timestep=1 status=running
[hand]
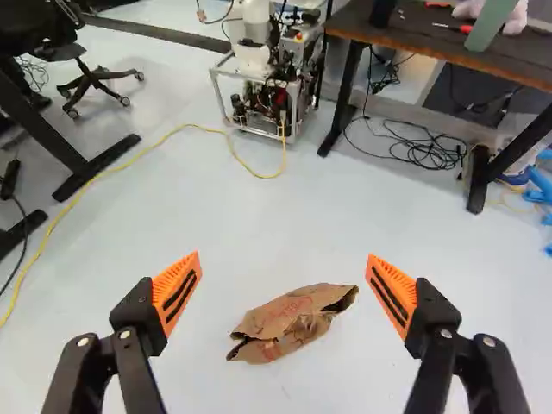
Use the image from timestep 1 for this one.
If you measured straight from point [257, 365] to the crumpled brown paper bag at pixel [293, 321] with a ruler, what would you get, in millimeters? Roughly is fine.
343 millimeters
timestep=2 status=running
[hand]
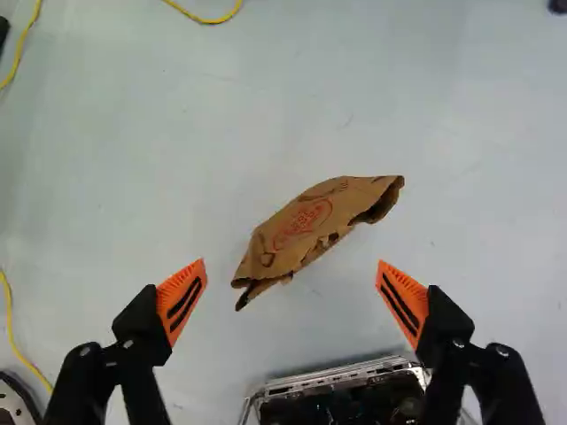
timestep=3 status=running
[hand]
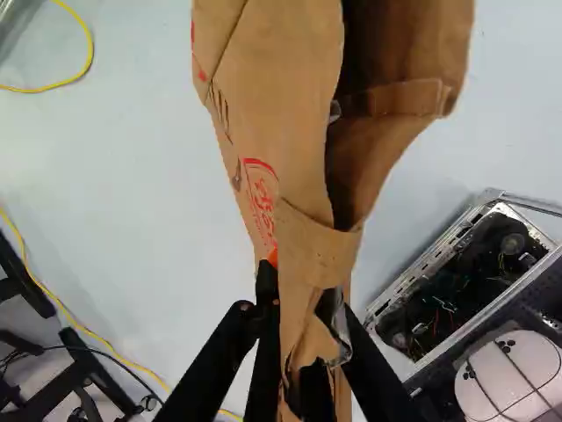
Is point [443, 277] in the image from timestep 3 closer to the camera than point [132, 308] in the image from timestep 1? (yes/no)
no
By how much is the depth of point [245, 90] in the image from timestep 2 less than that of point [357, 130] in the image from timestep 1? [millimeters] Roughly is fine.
717 millimeters
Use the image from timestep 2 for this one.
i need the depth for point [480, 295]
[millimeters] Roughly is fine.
654 millimeters
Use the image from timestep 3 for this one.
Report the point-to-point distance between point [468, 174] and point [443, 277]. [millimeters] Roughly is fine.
293 millimeters
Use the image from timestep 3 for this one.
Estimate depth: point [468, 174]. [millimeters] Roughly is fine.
577 millimeters
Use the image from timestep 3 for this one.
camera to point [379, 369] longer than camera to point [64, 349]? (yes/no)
no
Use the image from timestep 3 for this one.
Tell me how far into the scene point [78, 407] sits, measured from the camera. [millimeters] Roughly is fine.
1134 millimeters
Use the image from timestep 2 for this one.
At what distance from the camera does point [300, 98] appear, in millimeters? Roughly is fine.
671 millimeters
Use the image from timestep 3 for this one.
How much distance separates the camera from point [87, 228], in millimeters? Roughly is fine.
802 millimeters
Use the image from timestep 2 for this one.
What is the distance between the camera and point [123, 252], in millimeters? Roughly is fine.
725 millimeters
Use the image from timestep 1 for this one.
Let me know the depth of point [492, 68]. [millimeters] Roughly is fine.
645 millimeters
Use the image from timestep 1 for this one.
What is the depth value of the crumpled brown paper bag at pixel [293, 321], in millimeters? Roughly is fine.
541 millimeters
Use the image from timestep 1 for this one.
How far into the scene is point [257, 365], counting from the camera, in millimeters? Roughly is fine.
730 millimeters
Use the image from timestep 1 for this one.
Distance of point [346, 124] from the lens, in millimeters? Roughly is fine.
1410 millimeters
